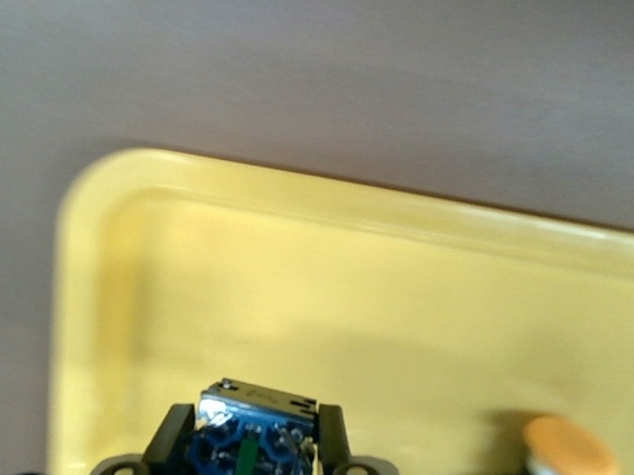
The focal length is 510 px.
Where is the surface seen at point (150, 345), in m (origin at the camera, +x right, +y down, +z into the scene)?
(-0.078, 0.051, 0.231)

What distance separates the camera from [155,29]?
19.4cm

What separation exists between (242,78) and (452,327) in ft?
0.472

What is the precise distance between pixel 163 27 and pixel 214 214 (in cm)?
7.6

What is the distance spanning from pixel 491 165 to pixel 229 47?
0.117 meters

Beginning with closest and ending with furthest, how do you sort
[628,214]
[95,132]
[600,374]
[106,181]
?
1. [106,181]
2. [95,132]
3. [628,214]
4. [600,374]

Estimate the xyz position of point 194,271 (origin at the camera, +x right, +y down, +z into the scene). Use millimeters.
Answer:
(-55, 15, 221)

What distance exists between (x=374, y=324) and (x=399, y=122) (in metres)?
0.090

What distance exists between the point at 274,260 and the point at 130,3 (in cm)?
11.7

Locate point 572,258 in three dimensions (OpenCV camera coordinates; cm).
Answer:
(10.8, 0.9, 21.9)

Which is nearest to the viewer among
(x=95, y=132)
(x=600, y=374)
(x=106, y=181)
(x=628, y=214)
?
(x=106, y=181)

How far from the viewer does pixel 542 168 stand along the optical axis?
0.216 meters

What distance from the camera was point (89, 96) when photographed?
19.9cm

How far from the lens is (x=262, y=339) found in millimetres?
232

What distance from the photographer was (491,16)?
7.84 inches

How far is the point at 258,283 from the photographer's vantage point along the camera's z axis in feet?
0.737

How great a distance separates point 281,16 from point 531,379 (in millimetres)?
200

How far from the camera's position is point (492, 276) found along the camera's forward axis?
0.751 feet

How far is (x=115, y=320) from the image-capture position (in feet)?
0.717

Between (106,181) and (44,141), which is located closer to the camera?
(106,181)

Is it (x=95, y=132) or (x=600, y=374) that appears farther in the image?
(x=600, y=374)

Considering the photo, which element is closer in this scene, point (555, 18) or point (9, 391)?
point (555, 18)

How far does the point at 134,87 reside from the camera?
7.84 inches
